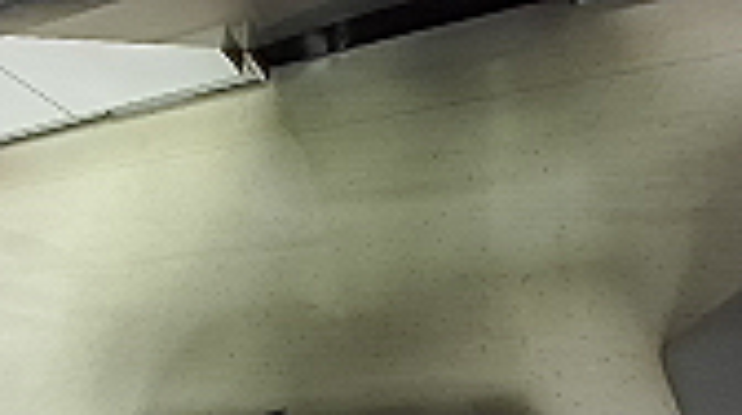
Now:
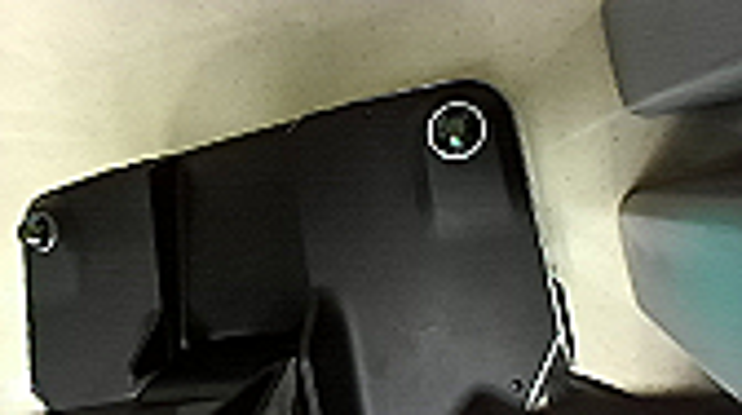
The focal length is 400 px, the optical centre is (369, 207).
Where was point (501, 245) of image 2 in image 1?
out of view
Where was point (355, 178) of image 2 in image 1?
out of view
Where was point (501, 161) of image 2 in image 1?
out of view
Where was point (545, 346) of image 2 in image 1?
out of view
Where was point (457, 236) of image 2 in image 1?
out of view
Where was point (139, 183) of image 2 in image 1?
out of view
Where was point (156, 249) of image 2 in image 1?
out of view
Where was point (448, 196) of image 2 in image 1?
out of view
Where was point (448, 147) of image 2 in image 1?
out of view
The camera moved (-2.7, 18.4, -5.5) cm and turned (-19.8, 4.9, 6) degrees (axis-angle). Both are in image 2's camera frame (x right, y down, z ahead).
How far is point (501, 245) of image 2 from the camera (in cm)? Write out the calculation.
In image 1: out of view, so can't triangulate
Depth ≈ 36.2 cm
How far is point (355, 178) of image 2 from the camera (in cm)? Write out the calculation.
In image 1: out of view, so can't triangulate
Depth ≈ 39.8 cm
